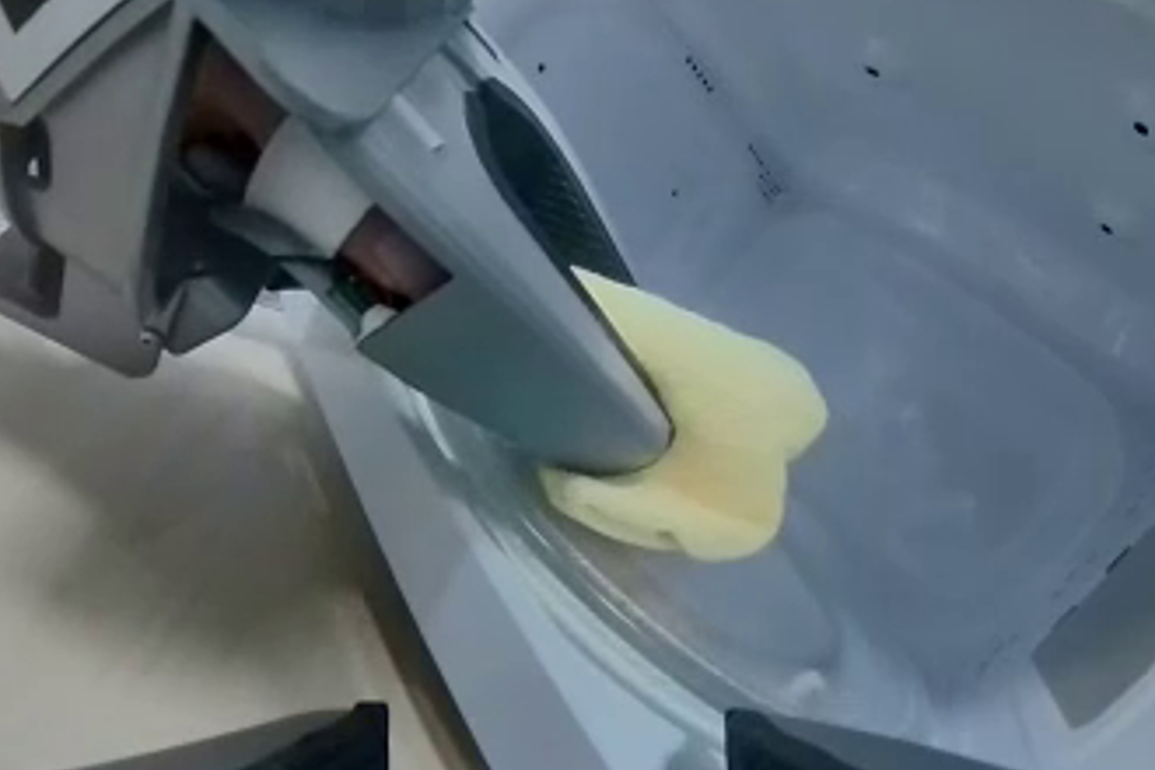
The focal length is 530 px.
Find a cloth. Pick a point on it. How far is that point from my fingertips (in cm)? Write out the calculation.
Where the fingertips would meet: at (508, 700), depth: about 10.7 cm
Cloth: at (698, 449), depth: about 13.5 cm
Forward = object depth - fingertip depth = 13.5 - 10.7 = 2.8 cm
Right of the fingertips: about 4.8 cm
Down from the fingertips: about -5.4 cm
Distance = sqrt(forward^2 + right^2 + down^2) = sqrt(2.8^2 + 4.8^2 + (-5.4)^2) = 7.7 cm
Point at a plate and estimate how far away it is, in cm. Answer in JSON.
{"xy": [831, 575], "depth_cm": 25.1}
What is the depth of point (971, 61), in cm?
13.1
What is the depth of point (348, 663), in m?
0.13
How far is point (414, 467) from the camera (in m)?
0.13
